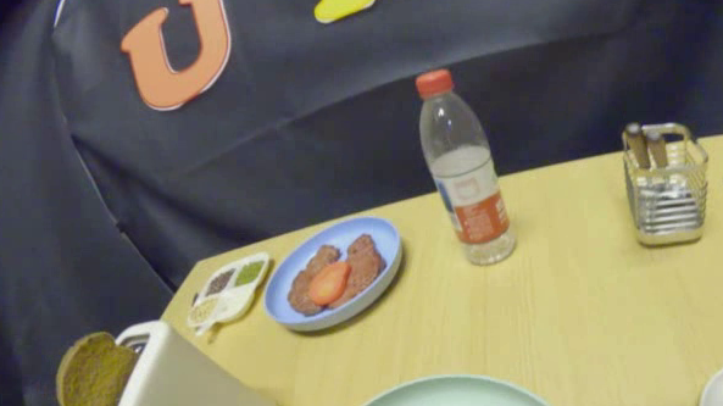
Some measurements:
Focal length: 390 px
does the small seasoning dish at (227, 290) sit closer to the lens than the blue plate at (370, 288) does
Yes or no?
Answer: No
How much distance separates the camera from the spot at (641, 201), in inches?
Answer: 12.3 in
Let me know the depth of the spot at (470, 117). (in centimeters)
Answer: 35.4 cm
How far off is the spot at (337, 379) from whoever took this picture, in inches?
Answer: 14.5 in
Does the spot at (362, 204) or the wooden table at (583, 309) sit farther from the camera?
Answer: The spot at (362, 204)
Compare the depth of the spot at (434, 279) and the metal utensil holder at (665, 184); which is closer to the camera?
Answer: The metal utensil holder at (665, 184)
